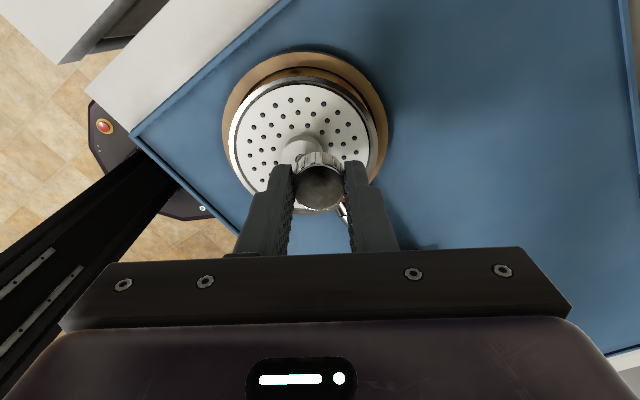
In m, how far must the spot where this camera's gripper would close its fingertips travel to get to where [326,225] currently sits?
0.112

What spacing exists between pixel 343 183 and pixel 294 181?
0.025m

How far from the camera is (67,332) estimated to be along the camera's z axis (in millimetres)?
66

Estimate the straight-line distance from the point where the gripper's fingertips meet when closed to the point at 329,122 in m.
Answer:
0.045

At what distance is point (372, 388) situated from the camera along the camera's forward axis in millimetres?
49

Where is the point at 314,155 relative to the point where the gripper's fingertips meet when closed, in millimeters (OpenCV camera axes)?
(-2, -11, -9)

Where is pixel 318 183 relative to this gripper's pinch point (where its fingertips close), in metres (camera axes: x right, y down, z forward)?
(0.000, 0.004, -0.012)

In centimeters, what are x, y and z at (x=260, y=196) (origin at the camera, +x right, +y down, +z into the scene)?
(-2.6, -0.2, 13.0)

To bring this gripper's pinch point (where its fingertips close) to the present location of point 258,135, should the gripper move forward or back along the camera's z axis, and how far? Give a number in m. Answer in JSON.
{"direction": "forward", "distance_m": 0.029}

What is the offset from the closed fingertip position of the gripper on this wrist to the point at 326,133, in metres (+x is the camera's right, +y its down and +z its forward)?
(0.005, -0.031, 0.028)

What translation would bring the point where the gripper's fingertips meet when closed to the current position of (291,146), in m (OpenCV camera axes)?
(-0.017, -0.022, 0.022)

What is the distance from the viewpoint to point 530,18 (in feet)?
0.600

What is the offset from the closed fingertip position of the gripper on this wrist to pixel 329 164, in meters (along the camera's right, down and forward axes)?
(0.005, -0.006, -0.015)

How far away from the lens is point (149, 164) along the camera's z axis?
91.8 cm

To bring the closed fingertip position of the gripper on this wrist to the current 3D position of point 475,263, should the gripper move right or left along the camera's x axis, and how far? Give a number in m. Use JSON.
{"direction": "right", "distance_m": 0.039}

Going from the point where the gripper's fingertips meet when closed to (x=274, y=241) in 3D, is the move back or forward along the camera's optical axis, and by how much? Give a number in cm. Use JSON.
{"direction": "back", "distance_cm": 5.9}

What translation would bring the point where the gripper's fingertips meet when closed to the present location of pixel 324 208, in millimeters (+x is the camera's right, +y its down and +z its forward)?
(3, 17, -4)

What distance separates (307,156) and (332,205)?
3.0 cm

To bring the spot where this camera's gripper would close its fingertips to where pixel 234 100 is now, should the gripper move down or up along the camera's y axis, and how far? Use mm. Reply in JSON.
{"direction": "up", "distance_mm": 55}

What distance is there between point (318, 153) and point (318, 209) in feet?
0.099
